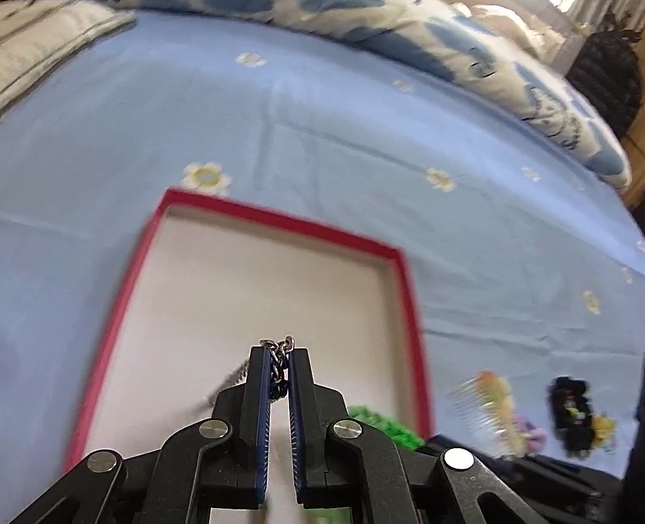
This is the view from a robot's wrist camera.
What's the distance from my viewpoint to the point at (140, 265)?
Answer: Around 22.6cm.
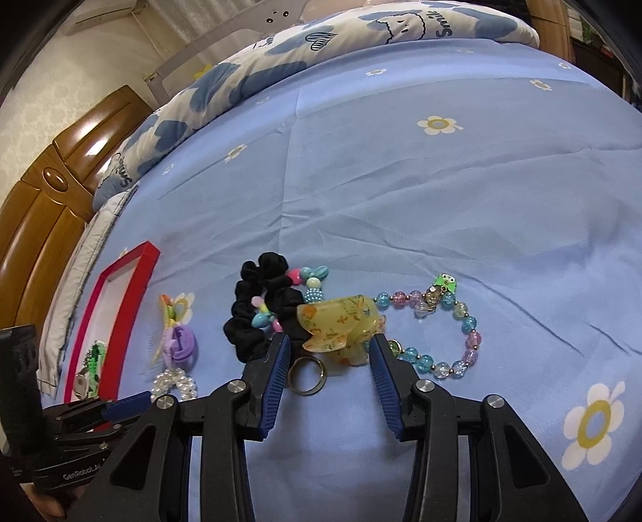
What's the distance from my viewpoint to the point at (130, 347)?
Answer: Around 21.8cm.
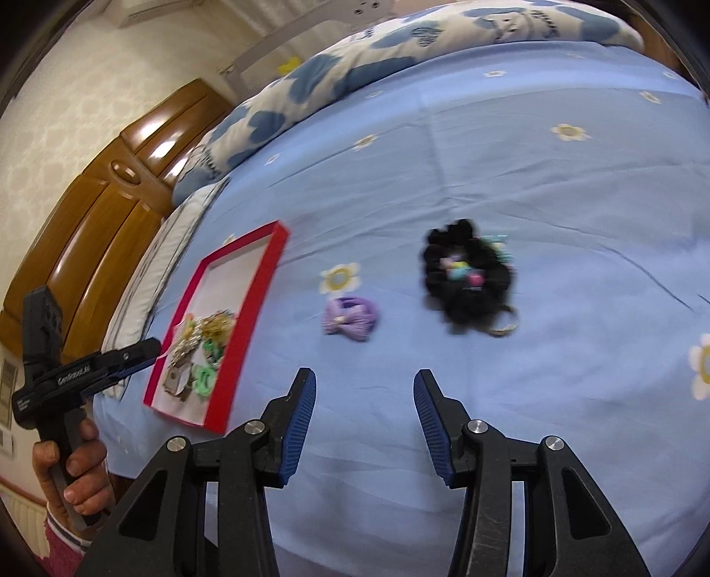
What's the distance from my viewpoint to the point at (327, 516)?
Answer: Around 14.1cm.
